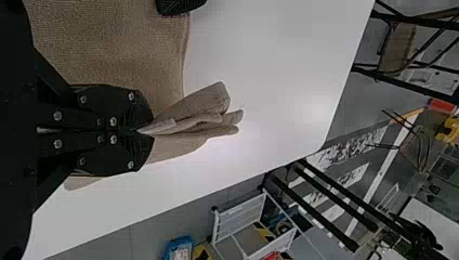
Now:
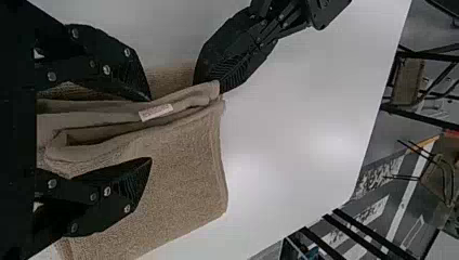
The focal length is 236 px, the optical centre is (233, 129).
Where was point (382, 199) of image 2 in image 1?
[362, 166]
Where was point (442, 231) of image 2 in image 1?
[414, 198]
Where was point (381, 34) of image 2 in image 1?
out of view
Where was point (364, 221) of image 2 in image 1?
[343, 185]
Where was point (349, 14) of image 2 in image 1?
out of view
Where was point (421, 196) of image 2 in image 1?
[399, 164]
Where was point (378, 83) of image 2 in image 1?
[353, 37]
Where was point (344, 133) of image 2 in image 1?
[317, 84]
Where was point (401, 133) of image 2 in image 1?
[386, 104]
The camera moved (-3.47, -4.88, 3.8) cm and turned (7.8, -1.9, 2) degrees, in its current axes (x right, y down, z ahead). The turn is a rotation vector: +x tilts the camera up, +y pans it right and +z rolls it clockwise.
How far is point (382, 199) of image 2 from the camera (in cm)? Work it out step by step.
In image 1: (362, 166)
Lens distortion: small
Without the rotation = (362, 166) rotated by (-7.8, 1.9, -2) degrees = (378, 196)
Disparity in x = 378 - 382 = -4 px, too small to triangulate
Estimated depth ≈ 352.1 cm
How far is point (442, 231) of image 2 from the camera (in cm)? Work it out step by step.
In image 1: (414, 198)
Lens distortion: small
Without the rotation = (414, 198) rotated by (-7.8, 1.9, -2) degrees = (440, 230)
Disparity in x = 440 - 442 = -2 px, too small to triangulate
Estimated depth ≈ 672.9 cm
